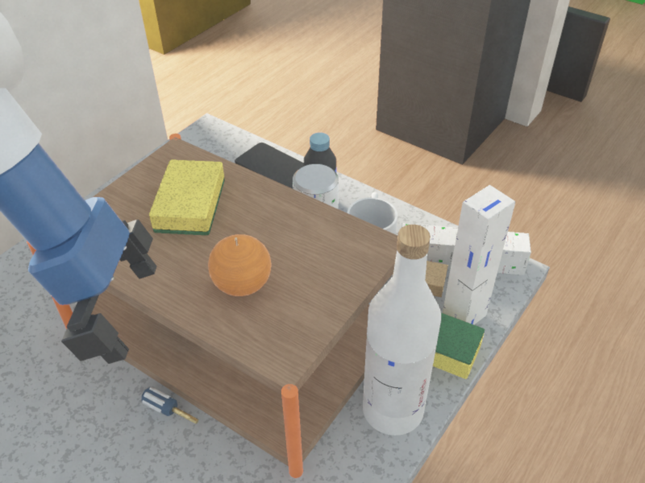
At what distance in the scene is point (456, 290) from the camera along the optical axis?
884 millimetres

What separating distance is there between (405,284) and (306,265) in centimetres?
16.1

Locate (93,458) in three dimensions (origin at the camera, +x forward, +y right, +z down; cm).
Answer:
(79.8, -26.9, 25.6)

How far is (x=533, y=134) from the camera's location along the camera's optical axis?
7.363ft

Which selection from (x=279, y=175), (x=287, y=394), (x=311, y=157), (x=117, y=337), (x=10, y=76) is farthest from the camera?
(x=279, y=175)

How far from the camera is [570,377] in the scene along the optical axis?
1.58m

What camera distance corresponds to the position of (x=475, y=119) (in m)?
2.05

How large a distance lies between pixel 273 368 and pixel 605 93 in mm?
2130

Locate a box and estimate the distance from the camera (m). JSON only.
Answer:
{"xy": [477, 253], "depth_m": 0.815}

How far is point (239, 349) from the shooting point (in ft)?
2.29

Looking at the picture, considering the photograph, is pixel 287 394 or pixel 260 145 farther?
pixel 260 145

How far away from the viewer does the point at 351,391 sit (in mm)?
847

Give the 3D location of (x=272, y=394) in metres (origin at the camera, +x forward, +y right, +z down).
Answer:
(0.837, -0.062, 0.189)

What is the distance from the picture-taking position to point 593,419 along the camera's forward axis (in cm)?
150.0

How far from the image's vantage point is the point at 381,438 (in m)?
0.81

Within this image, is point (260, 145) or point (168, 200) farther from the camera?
point (260, 145)

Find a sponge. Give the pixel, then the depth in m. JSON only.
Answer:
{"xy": [188, 197], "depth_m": 0.820}

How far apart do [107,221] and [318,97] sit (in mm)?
1995

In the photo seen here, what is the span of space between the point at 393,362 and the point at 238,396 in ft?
0.74
